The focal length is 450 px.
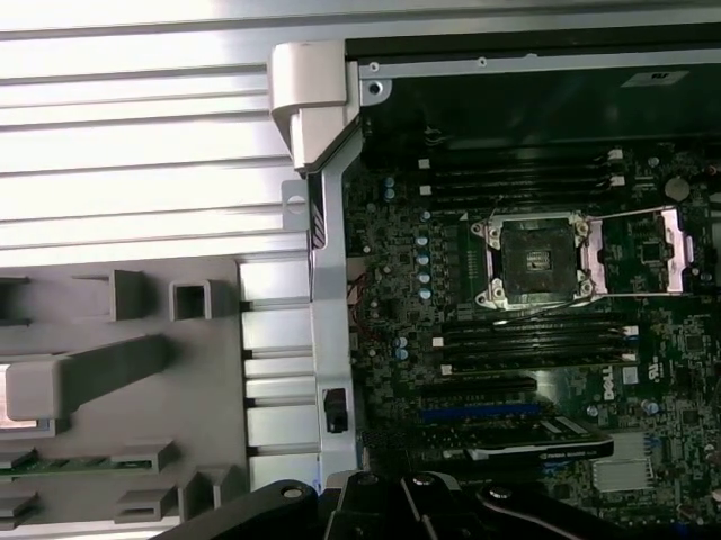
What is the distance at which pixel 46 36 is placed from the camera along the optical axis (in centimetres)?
37.5

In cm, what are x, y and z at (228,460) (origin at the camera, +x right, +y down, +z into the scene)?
(-10.5, 15.0, 35.9)

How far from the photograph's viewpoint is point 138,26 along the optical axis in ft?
1.23

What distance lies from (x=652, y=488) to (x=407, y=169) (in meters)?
0.32

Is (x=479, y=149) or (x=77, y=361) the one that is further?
(x=479, y=149)

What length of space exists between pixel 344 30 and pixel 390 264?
8.08 inches

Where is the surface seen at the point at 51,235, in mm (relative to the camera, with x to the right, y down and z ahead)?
(-257, -33, 370)

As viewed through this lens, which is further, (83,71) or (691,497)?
(83,71)

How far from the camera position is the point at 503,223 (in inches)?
13.78

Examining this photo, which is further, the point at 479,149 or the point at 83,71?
the point at 83,71

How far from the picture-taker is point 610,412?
34.9 cm

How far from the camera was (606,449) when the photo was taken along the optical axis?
0.921 feet

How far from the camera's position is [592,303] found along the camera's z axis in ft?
1.15

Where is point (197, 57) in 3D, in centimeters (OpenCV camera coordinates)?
(-13.6, -18.3, 37.5)

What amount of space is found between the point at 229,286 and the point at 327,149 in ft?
0.64

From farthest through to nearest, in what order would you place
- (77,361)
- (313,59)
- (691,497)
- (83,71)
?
(83,71) → (691,497) → (77,361) → (313,59)

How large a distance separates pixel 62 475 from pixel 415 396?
290 millimetres

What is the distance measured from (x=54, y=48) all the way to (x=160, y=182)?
5.78 inches

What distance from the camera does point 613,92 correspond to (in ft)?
0.80

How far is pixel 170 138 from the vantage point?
1.222ft

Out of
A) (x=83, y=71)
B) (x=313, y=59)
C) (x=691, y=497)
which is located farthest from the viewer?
(x=83, y=71)

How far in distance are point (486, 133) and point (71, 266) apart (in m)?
0.34

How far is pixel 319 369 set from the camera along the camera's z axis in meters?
0.20
